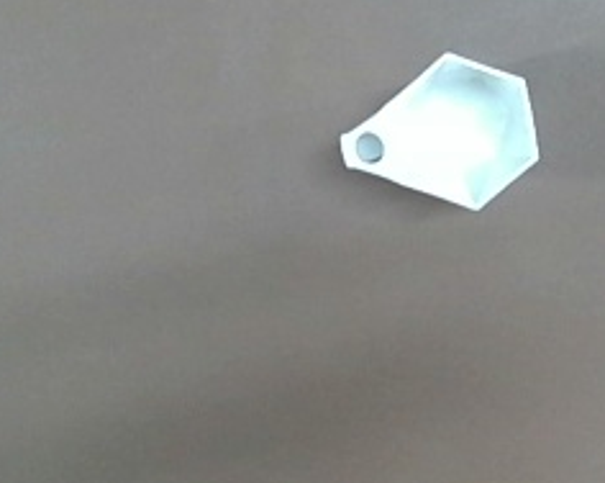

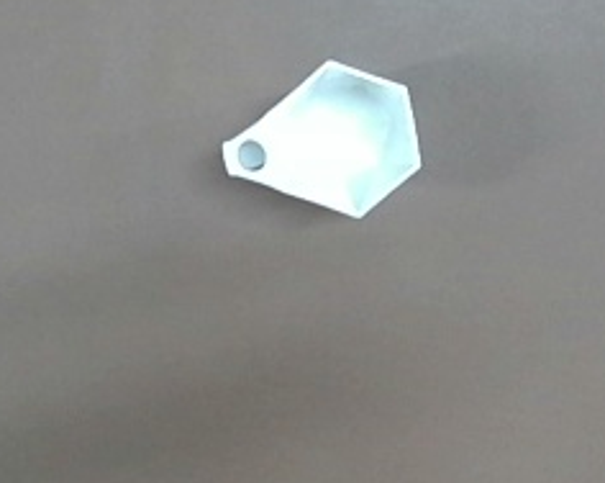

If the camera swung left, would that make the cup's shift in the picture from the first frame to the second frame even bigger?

no

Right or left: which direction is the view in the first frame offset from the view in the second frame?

left

